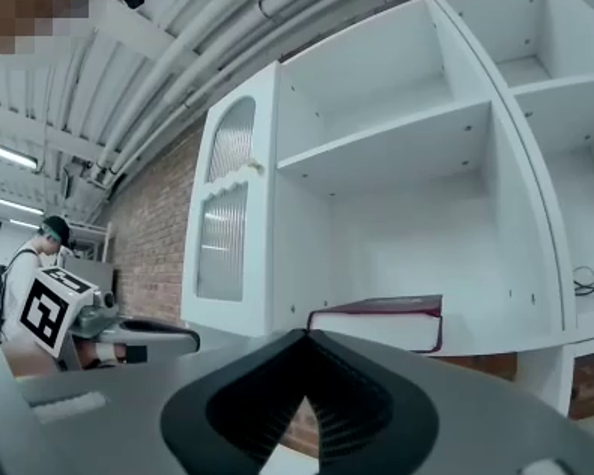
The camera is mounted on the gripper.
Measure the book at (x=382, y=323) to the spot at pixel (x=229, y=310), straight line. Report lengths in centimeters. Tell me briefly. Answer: The estimated distance from the spot at pixel (x=229, y=310) to the book at (x=382, y=323) is 29.7cm.
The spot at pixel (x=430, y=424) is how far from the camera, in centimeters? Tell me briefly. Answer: The z-distance from the camera to the spot at pixel (x=430, y=424) is 4.2cm.
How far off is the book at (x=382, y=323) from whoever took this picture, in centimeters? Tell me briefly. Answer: From the viewpoint of this photo, the book at (x=382, y=323) is 23.4cm away.
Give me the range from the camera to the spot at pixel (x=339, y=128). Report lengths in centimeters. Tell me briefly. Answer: The depth of the spot at pixel (x=339, y=128) is 63.7cm.
